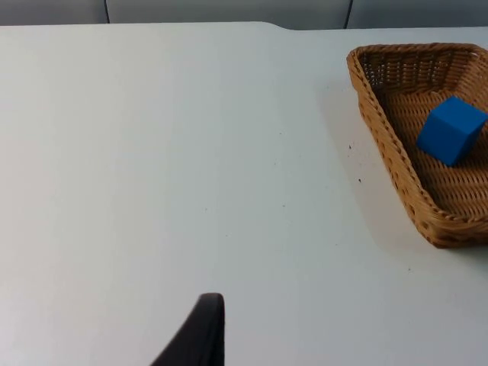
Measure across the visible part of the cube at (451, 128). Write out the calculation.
True size ≈ 6.9 cm
Opposite edges: (435, 157), (466, 103)
Size in pixels = √((466 - 435)² + (157 - 103)²) = 62 px
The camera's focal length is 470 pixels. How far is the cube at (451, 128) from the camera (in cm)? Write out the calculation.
Distance = focal length · true size / size in pixels = 470 · 6.9 / 62 = 52.3 cm
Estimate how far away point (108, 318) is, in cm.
41.2
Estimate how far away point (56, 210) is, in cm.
48.8
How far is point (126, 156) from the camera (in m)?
0.544
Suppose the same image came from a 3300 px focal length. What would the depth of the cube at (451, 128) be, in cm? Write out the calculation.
Distance = focal length · true size / size in pixels = 3300 · 6.9 / 62 = 367.3 cm
